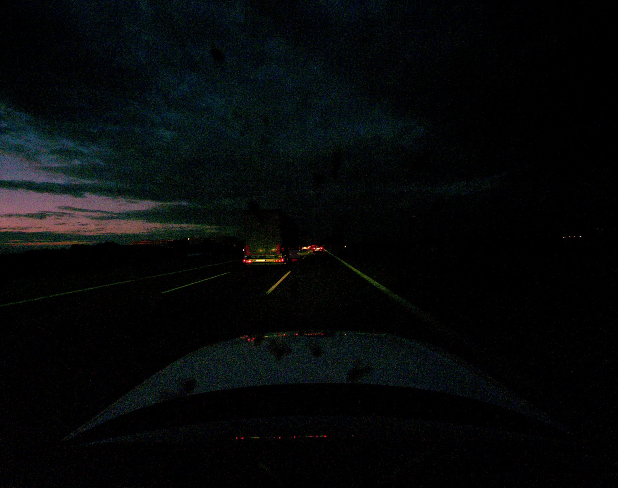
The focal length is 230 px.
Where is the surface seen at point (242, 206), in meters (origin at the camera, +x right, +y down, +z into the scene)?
(-4.31, -2.17, 14.08)

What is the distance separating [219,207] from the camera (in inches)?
536

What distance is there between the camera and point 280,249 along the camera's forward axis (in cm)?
1464

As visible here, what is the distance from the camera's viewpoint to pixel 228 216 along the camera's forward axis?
543 inches

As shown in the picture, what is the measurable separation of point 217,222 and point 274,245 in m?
3.64

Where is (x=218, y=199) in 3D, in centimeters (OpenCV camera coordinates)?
(-554, -249, 1349)

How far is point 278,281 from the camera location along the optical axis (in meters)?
9.94

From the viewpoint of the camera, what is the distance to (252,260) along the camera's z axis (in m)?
15.1

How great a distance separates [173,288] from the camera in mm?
8714

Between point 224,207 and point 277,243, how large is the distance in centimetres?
380

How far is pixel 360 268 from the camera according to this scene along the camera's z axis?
46.5 ft

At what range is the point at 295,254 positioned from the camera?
81.9 ft

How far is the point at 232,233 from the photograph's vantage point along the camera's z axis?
13.9 m

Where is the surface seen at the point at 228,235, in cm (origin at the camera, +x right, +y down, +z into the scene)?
(-509, -44, 1390)

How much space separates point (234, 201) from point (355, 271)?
8.11 m
